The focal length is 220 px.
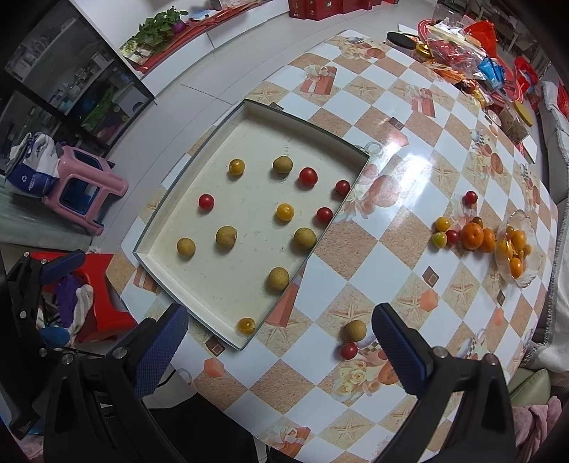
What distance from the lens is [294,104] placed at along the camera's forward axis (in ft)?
1.018

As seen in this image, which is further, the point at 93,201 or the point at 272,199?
the point at 93,201

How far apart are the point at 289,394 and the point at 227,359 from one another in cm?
9.8

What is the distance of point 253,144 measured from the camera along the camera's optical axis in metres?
0.301

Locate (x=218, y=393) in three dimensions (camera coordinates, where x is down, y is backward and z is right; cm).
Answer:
(21.7, -25.5, -8.8)

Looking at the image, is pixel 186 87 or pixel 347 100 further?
pixel 186 87

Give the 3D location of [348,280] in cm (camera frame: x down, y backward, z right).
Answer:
(4.6, -26.1, 8.6)

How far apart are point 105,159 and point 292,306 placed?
1.440 metres

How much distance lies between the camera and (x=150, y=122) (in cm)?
107.5

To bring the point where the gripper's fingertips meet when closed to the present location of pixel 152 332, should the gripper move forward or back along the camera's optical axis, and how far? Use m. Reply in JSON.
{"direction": "back", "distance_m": 0.051}

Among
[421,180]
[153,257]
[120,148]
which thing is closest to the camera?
[421,180]

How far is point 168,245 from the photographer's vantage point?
0.297 meters

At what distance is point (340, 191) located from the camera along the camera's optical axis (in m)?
0.262

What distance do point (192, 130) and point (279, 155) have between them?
98.3cm

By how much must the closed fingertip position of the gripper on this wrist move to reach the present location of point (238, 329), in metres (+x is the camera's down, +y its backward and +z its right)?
(0.071, -0.126, -0.051)

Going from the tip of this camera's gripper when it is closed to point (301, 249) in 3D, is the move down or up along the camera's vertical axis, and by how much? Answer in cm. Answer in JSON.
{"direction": "up", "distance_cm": 2.9}

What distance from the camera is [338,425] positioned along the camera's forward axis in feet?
0.740

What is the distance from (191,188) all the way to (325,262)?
0.726 ft

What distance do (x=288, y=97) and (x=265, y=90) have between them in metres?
0.045

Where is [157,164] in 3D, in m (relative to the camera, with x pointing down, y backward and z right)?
(-0.430, -1.006, -0.662)

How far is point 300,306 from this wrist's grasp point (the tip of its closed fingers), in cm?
14.4

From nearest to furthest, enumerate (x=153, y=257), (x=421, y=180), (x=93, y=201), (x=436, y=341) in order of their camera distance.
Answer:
1. (x=436, y=341)
2. (x=421, y=180)
3. (x=153, y=257)
4. (x=93, y=201)

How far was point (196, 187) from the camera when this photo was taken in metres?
0.303

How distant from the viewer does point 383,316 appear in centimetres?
9.3

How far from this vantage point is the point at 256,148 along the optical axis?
299 mm

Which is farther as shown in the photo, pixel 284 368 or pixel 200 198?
pixel 200 198

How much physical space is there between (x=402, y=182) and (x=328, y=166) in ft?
0.366
